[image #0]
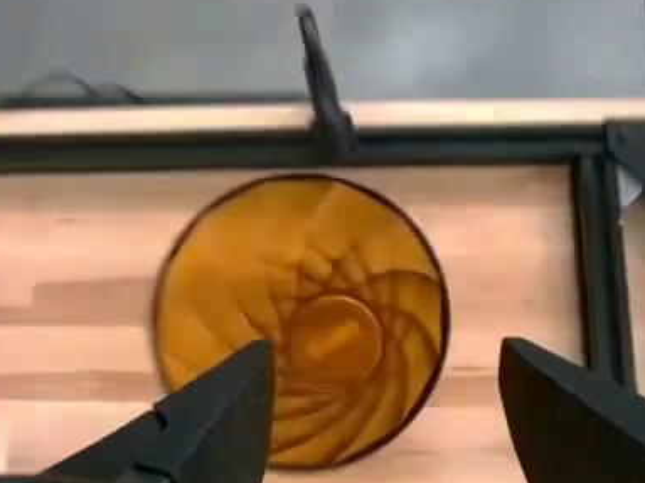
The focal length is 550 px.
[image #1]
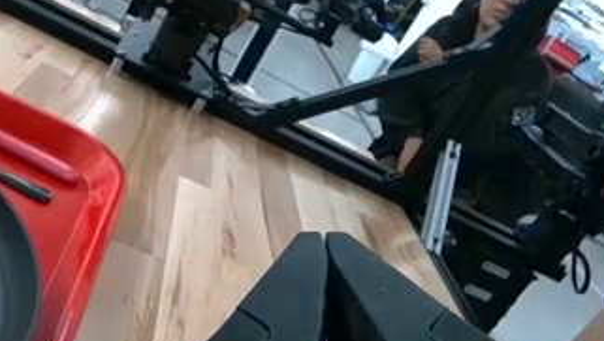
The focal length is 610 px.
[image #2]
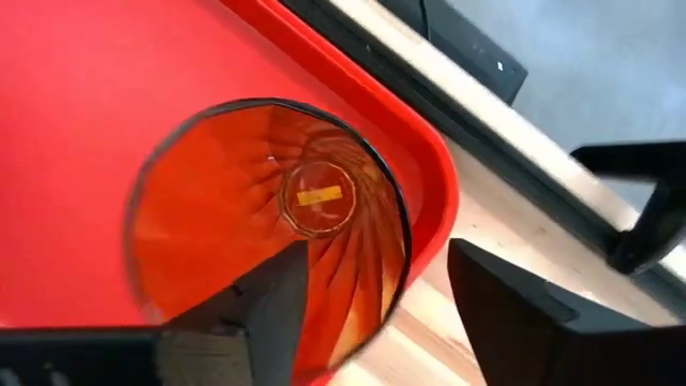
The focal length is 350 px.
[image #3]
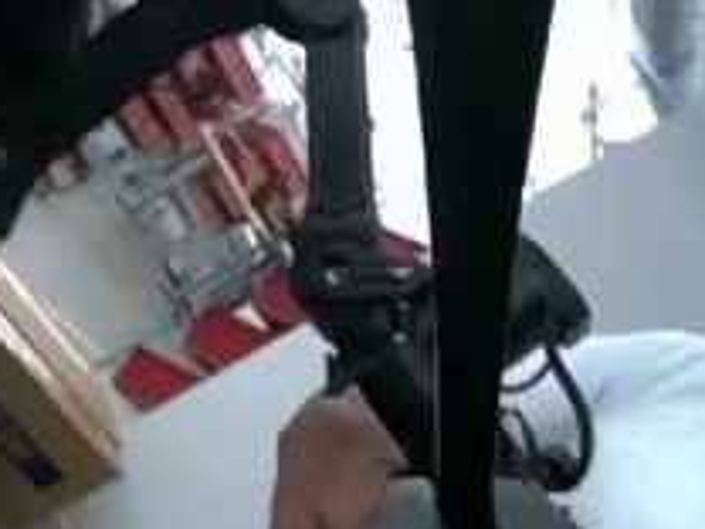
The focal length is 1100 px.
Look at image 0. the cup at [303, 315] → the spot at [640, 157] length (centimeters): 21.1
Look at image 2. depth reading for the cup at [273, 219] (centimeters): 26.6
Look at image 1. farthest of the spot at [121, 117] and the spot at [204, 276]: spot at [121, 117]
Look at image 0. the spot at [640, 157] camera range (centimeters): 30.0
